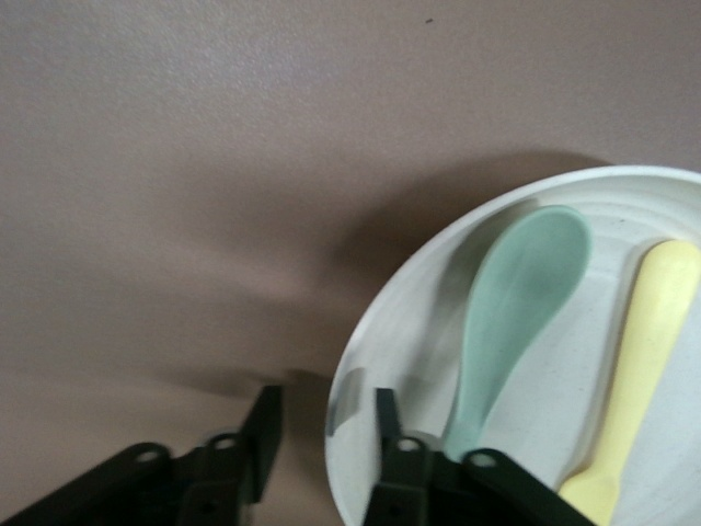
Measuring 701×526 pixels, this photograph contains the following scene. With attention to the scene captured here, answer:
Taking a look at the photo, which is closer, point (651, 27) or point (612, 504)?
point (651, 27)

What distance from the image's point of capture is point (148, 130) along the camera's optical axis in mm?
143

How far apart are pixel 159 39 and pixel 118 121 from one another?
3.0cm

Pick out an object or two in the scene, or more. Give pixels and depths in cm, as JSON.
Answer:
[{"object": "spoon", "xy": [515, 307], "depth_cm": 15.7}]

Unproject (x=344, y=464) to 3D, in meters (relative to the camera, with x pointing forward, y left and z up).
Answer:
(0.166, 0.004, -0.077)

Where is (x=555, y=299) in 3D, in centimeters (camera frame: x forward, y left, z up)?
(15.7, -7.5, -1.2)

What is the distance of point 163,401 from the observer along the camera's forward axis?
172 millimetres

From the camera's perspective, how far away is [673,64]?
0.152 m

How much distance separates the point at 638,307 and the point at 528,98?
3.74 inches

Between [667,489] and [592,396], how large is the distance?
6.9 centimetres

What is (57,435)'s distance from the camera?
172mm

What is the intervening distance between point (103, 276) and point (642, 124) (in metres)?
0.208

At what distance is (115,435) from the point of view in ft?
0.572

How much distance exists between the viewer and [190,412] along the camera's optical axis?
0.174m

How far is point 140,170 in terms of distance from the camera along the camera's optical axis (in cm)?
14.7

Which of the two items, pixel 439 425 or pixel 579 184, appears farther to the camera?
pixel 439 425

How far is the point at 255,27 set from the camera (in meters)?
0.137

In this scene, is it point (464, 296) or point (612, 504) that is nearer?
point (464, 296)
